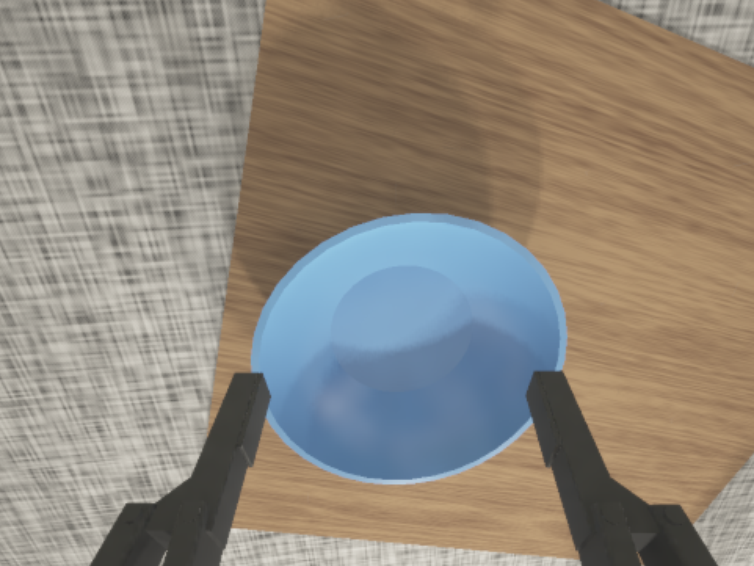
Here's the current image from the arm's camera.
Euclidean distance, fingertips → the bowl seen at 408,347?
2.4 in
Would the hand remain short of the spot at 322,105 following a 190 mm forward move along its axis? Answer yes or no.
no
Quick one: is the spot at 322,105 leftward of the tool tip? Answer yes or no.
yes
